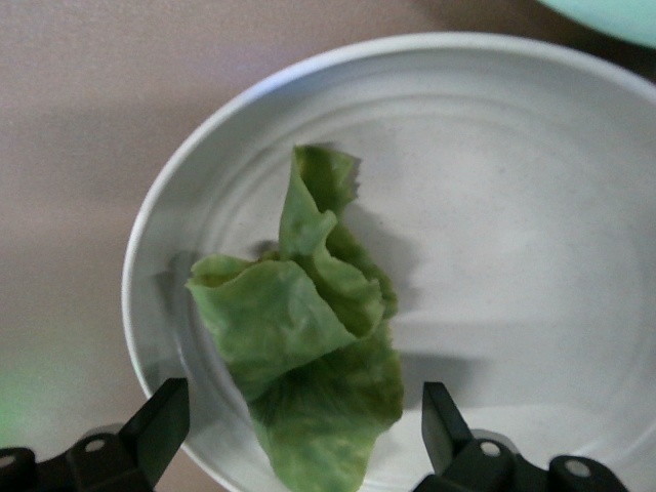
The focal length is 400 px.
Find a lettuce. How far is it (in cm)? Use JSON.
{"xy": [294, 318], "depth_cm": 12.1}
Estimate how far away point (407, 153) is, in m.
0.110
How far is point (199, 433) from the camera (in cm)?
15.6
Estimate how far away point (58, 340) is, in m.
0.177
